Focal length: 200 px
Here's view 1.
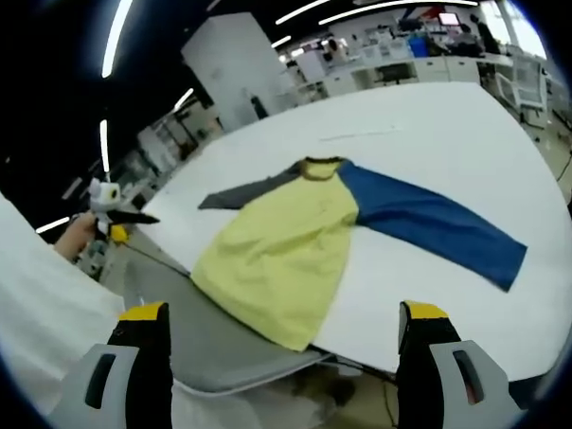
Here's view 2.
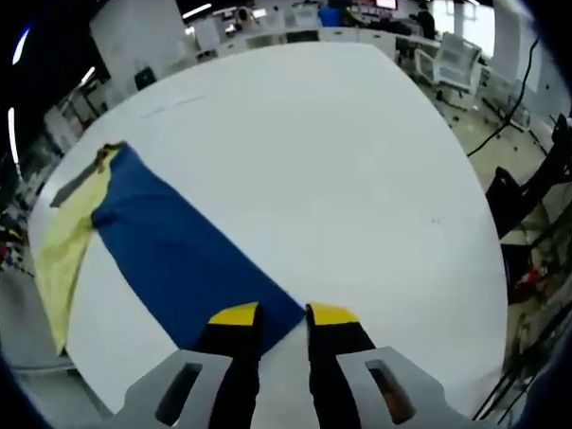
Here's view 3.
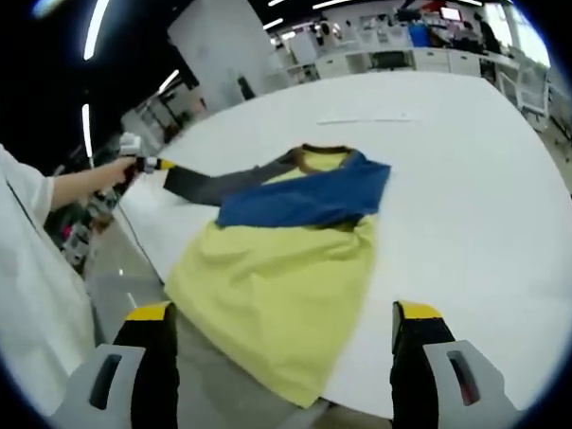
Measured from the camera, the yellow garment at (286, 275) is twenty-seven centimetres away.
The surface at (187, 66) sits two hundred forty-three centimetres from the camera.
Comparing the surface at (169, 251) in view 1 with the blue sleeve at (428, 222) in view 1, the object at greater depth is the surface at (169, 251) in view 1.
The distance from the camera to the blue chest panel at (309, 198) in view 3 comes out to thirty-four centimetres.
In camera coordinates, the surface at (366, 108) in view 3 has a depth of fifty-two centimetres.
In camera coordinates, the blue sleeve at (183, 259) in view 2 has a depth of fifteen centimetres.
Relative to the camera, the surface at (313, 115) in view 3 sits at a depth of sixty-two centimetres.
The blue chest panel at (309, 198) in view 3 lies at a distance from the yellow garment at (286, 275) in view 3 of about fourteen centimetres.
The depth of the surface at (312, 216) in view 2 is sixteen centimetres.
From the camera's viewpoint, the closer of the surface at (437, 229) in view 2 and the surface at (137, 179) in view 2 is the surface at (437, 229) in view 2.
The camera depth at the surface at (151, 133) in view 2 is thirty-three centimetres.
